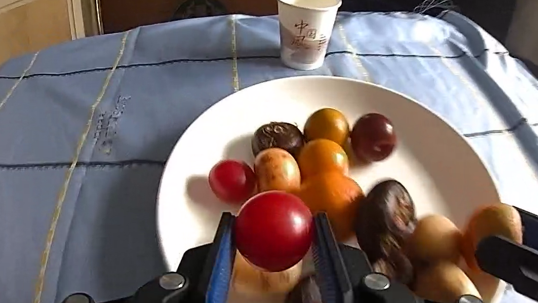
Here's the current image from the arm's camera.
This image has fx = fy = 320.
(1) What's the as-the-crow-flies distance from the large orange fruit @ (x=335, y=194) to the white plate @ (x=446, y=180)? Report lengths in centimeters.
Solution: 13.1 centimeters
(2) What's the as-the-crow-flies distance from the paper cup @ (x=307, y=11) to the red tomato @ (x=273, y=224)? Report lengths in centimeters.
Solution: 26.3 centimeters
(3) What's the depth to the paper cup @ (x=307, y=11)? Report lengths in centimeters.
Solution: 30.9 centimeters
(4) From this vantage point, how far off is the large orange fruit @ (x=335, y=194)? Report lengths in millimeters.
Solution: 180 millimeters
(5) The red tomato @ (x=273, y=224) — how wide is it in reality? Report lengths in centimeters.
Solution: 2.9 centimeters
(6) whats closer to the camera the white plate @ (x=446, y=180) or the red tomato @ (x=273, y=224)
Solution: the red tomato
